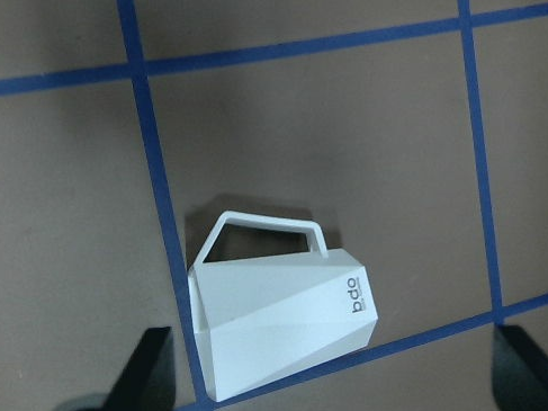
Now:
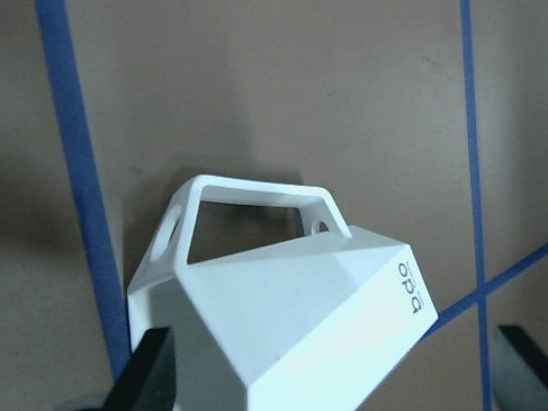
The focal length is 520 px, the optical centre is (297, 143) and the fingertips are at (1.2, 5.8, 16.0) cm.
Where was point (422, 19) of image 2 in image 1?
[424, 96]
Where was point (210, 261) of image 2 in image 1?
[219, 262]
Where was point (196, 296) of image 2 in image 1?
[200, 281]
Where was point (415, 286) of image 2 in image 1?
[361, 295]
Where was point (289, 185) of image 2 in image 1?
[289, 219]
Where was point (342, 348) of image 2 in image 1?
[284, 323]
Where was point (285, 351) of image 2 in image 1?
[238, 317]
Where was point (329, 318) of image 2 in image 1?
[276, 304]
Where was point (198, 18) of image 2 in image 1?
[235, 116]
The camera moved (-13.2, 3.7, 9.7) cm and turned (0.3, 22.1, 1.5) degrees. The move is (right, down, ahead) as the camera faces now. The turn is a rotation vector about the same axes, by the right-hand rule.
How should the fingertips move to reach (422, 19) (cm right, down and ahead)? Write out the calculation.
In image 1: (424, 96)
Lens distortion: small
With the camera's turn undone = (424, 96) rotated by (-0.3, -22.1, -1.5) degrees = (219, 99)
Shift in x = 219 - 422 = -203 px
Pixels from centre = 219 - 297 = -78 px
Depth = (focal length * move right - pixels from centre * move ahead) / shift = (520 * (-13.2) - (-78) * 9.7) / (-203) = (-6864 - (-756.6)) / (-203) = -6107.4 / (-203) = 30.1 cm
Right of the camera = (x - centre x) * depth / focal length = (422 - 297) * 30.1 / 520 = 7.2 cm
Down from the camera = (y - centre y) * depth / focal length = (19 - 143) * 30.1 / 520 = -7.2 cm
Offset = (right, down, depth) - fingertips = (7.2, -7.2, 30.1) - (1.2, 5.8, 16.0) = (6.0, -13.0, 14.1) cm
Would the fingertips close on that exact spot? no
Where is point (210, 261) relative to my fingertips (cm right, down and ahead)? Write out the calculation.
In image 1: (219, 262)
Lens distortion: small
With the camera's turn undone = (219, 262) rotated by (-0.3, -22.1, -1.5) degrees = (-7, 288)
Shift in x = -7 - 210 = -217 px
Pixels from centre = -7 - 297 = -304 px
Depth = (focal length * move right - pixels from centre * move ahead) / shift = (520 * (-13.2) - (-304) * 9.7) / (-217) = (-6864 - (-2948.8)) / (-217) = -3915.2 / (-217) = 18.0 cm
Right of the camera = (x - centre x) * depth / focal length = (210 - 297) * 18.0 / 520 = -3.0 cm
Down from the camera = (y - centre y) * depth / focal length = (261 - 143) * 18.0 / 520 = 4.1 cm
Offset = (right, down, depth) - fingertips = (-3.0, 4.1, 18.0) - (1.2, 5.8, 16.0) = (-4.2, -1.7, 2.0) cm
Would the fingertips close on that exact spot? no
